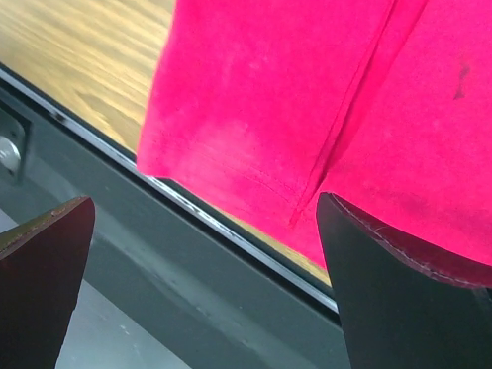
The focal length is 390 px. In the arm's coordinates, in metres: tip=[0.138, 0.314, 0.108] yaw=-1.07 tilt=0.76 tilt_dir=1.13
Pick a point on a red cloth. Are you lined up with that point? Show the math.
Red cloth: pixel (346, 57)
Spot straight below the gripper: (277, 155)
Offset right in the picture ≈ 0.034 m
Offset up in the picture ≈ 0.052 m
Picture right, in the arm's axes = (cos(yaw), sin(yaw)) = (cos(-1.07), sin(-1.07)) = (0.480, -0.877)
Picture up, in the arm's axes = (-sin(yaw), cos(yaw)) = (0.877, 0.480)
Move = offset right * picture right + offset up * picture up = 0.034 * (0.480, -0.877) + 0.052 * (0.877, 0.480) = (0.062, -0.005) m
Target = tip + move = (0.138, 0.314) + (0.062, -0.005) = (0.200, 0.309) m
Distance to move = sqrt(0.062^2 + (-0.005)^2) = 0.062 m
Lined up (within 0.02 m)? 0.062 >= 0.02, so no
